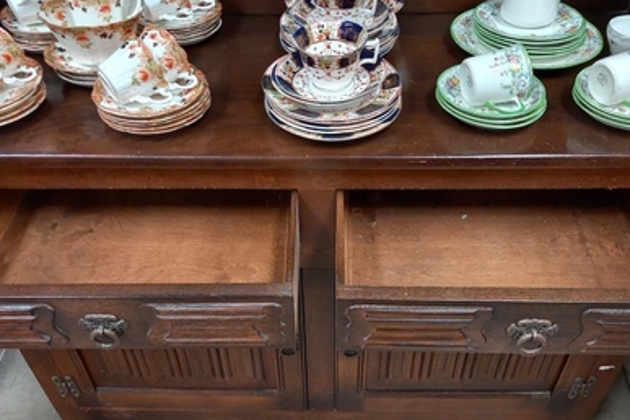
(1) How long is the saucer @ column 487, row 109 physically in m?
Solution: roughly 0.14 m
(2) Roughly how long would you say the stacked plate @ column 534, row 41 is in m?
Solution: roughly 0.21 m
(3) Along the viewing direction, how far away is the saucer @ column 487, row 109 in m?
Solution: roughly 1.18 m
